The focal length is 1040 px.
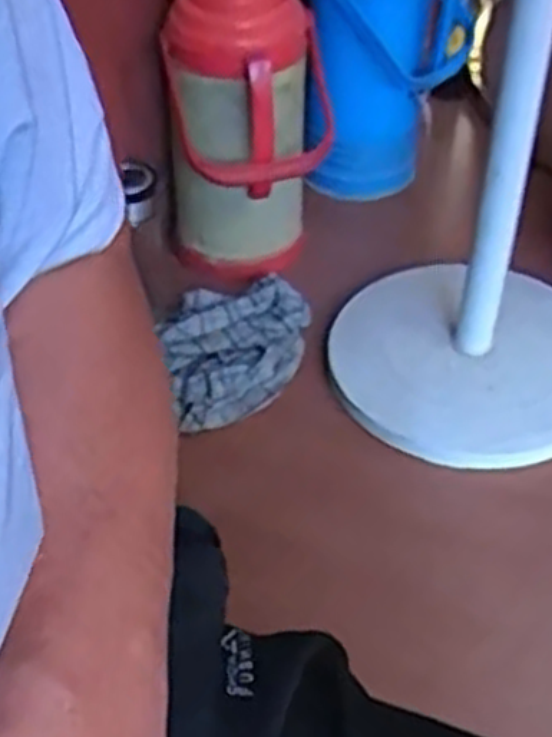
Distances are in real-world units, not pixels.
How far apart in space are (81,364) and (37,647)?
0.333ft

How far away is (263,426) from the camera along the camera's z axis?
1.100m

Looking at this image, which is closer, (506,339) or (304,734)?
(304,734)

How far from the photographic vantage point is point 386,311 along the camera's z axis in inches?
46.78

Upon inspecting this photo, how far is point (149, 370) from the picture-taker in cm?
36.5

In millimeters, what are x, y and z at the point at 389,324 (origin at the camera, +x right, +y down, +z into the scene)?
(124, -46, 1172)

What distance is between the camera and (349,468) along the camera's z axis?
1042 millimetres

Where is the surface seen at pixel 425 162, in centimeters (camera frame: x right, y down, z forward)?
(19.4, -26.7, 142.4)

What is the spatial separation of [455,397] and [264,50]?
399 mm

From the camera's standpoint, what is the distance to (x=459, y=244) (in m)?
1.408

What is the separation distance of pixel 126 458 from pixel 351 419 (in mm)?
780

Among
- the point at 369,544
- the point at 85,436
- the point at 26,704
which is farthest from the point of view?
the point at 369,544

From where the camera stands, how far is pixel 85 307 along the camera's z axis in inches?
13.69

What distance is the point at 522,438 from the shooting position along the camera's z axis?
1.053m

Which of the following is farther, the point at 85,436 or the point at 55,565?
the point at 85,436

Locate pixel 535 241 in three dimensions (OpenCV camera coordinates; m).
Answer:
(0.331, -0.159, 1.385)

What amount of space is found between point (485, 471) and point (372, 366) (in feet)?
0.546

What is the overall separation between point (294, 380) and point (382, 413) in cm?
11.4

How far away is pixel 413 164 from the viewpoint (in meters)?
1.358

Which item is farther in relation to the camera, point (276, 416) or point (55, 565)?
point (276, 416)

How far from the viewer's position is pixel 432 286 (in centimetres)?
120.2

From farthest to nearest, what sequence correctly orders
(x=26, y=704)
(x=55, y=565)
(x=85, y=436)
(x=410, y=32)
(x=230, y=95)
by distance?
(x=410, y=32) > (x=230, y=95) > (x=85, y=436) > (x=55, y=565) > (x=26, y=704)
